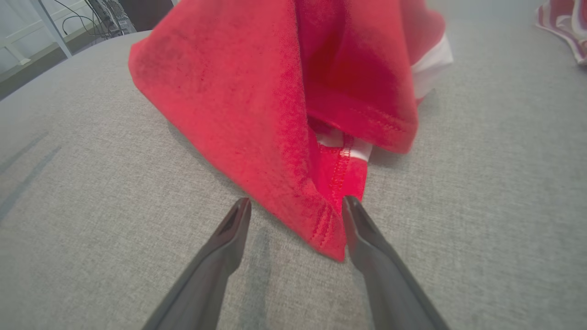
### Report the depth difference of pixel (205,178) with respect to pixel (390,292).
about 3.2 inches

### If you stretched a string from pixel (321,266) straight to pixel (202,240), how long would it be?
about 2.5 inches

### quick q: pixel (313,312) farther from cam than pixel (505,114)?
no

